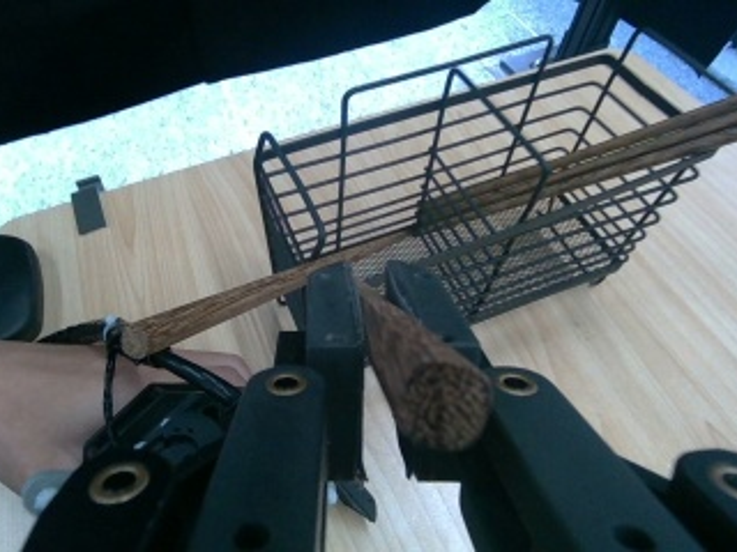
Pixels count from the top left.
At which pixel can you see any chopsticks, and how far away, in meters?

(662, 141), 0.244 metres

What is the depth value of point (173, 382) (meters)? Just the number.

0.200

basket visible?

Yep

